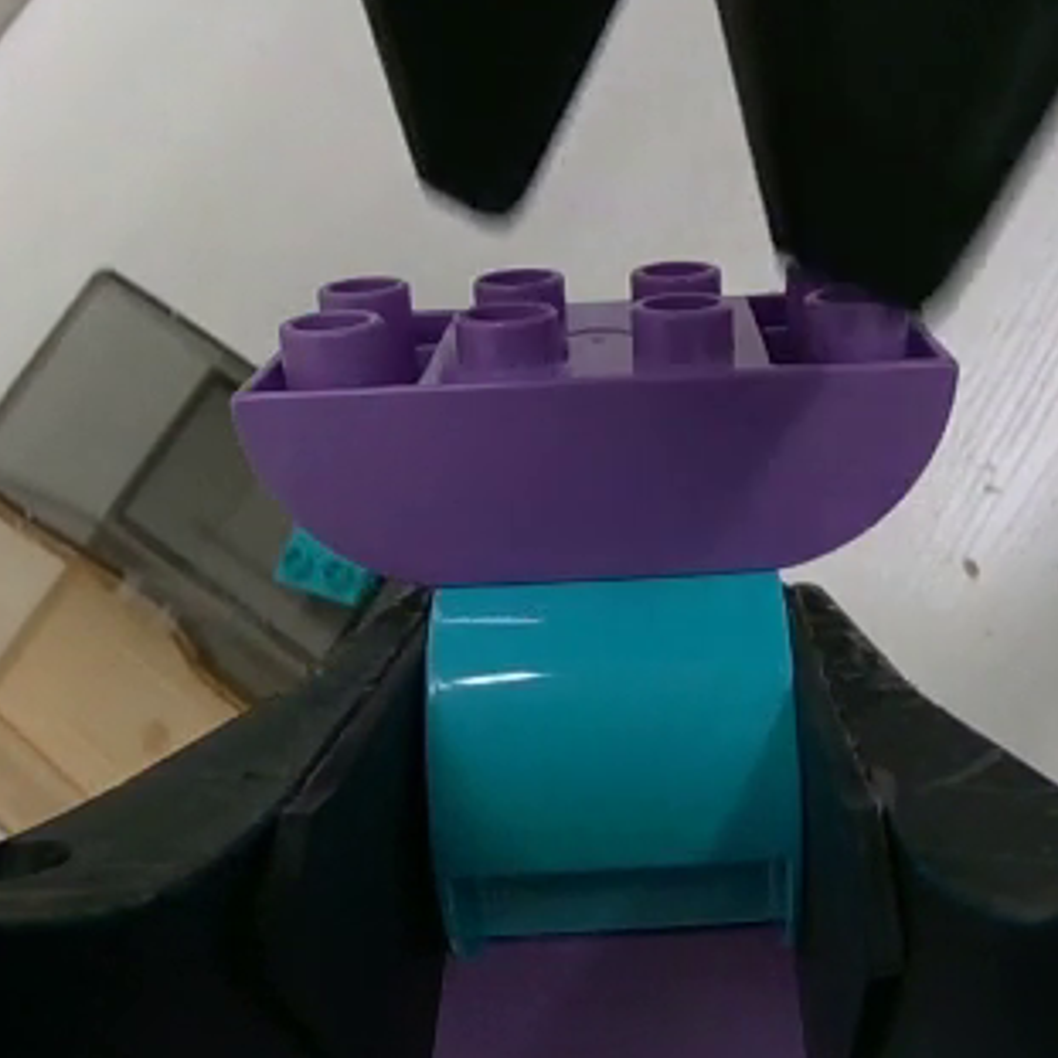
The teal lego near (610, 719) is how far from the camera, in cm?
The teal lego near (610, 719) sits about 11.5 centimeters away.
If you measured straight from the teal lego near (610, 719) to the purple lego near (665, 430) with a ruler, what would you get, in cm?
Estimated: 2.5 centimeters.
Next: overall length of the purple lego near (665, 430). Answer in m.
Maybe 0.061 meters.
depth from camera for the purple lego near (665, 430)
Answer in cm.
Around 11.6 centimeters.
